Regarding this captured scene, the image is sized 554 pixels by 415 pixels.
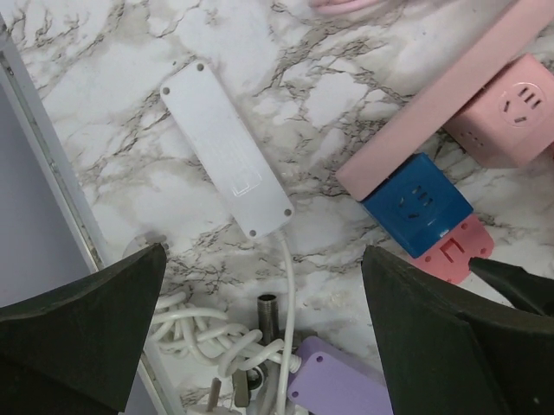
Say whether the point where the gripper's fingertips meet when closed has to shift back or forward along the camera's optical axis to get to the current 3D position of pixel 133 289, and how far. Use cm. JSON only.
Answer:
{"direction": "back", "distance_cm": 3.2}

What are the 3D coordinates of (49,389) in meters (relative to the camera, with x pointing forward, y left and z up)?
(0.074, 0.051, -0.039)

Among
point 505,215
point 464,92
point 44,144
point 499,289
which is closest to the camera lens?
point 499,289

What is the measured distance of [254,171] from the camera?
29.4cm

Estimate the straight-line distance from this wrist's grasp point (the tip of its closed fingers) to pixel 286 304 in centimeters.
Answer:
20.2

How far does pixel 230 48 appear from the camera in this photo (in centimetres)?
31.3

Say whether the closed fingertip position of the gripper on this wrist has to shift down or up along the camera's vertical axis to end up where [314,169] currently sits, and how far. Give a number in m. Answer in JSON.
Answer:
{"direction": "up", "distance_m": 0.059}

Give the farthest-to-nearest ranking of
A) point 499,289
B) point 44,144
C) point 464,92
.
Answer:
point 44,144
point 464,92
point 499,289

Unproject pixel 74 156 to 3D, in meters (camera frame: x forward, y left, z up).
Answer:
(0.341, 0.208, 0.056)

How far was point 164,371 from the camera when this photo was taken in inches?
14.44

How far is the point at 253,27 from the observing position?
1.012 ft

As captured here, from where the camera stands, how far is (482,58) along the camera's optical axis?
0.801 feet

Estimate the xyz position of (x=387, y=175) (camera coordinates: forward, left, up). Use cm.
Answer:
(26.1, -8.3, 2.8)

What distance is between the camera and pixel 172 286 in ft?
1.137

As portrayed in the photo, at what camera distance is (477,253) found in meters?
0.293

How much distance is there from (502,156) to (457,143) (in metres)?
0.051

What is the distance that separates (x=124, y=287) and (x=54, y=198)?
0.332m

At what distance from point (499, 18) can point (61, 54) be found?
0.385 meters

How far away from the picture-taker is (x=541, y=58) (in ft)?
0.942

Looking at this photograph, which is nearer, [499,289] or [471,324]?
[471,324]

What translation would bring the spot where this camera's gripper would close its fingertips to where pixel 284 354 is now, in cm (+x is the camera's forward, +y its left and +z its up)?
(12.8, -1.0, -9.9)

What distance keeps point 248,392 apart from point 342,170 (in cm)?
23.8

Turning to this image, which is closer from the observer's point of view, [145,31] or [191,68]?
[191,68]

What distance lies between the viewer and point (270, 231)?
0.298 metres

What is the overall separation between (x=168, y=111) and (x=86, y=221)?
150 mm

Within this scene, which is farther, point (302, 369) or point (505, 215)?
point (505, 215)
